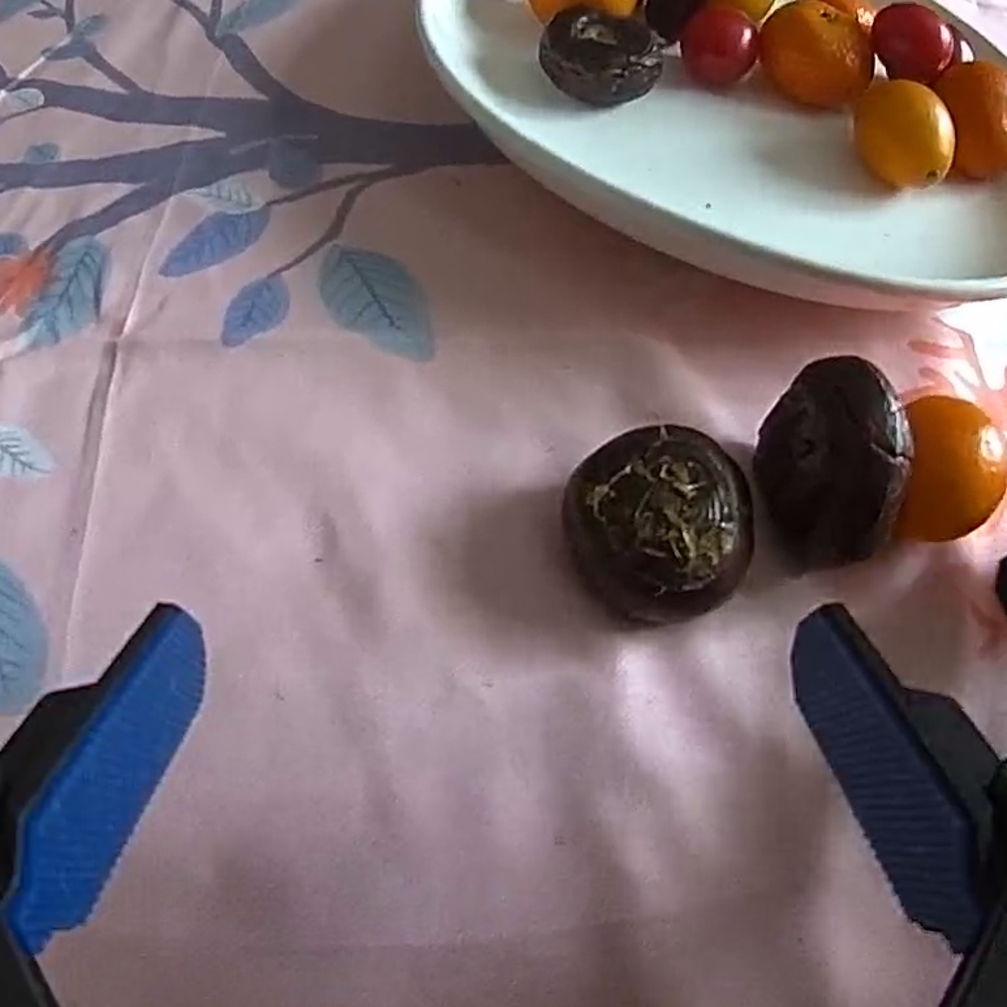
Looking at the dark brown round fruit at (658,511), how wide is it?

3.9 cm.

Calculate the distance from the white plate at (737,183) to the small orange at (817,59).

6.6 cm.

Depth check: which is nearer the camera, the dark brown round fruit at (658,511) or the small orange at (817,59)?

The dark brown round fruit.

